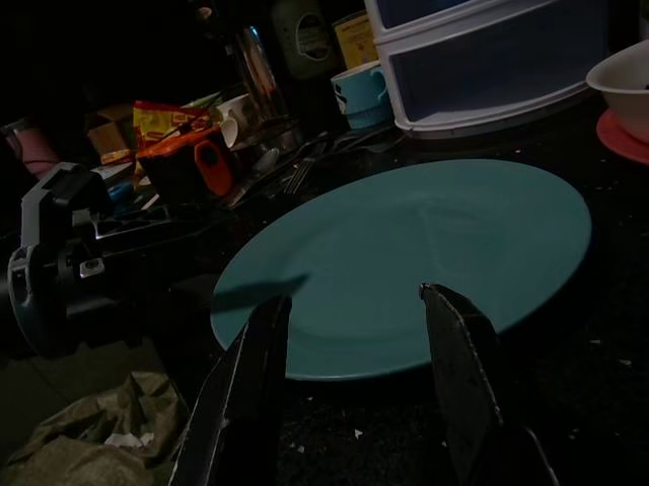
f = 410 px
Quick one: depth of the surface at (288, 146)? Measure in mm. It's 611 millimeters away.
What's the z-distance of the surface at (511, 248) from the camera? Measure in mm. Around 203 millimeters.
Which one is less deep in the scene, the surface at (542, 278) or the surface at (426, 98)? The surface at (542, 278).
Where along the depth axis is the surface at (387, 431), counting from the camera? Measure in mm. It's about 146 millimeters away.
Does the camera see the surface at (310, 44) at a greater distance than the surface at (32, 348)? (yes/no) Yes.
What's the distance between the surface at (511, 248) and the surface at (32, 348)? Measure in mm. Close to 243 millimeters.
Measure the surface at (288, 146) to the surface at (310, 44), straight line. Measure in mm. My estimate is 170 millimeters.
